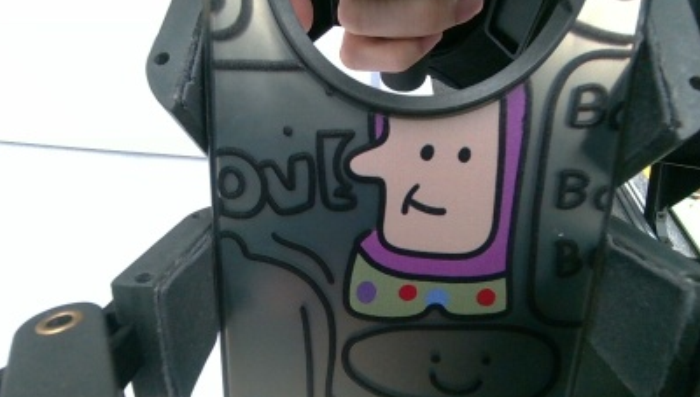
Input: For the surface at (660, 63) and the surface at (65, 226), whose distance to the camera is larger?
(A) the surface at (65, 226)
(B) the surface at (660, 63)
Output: (A)
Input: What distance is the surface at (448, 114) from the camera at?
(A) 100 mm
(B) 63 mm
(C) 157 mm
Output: (B)
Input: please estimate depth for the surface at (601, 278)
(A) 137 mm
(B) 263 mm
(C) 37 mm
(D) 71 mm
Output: (D)
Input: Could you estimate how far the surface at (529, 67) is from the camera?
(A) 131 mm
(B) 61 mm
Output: (B)
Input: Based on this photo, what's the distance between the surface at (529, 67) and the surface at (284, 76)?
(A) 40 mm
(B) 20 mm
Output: (A)
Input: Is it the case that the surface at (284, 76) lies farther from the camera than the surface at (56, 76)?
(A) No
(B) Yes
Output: (A)
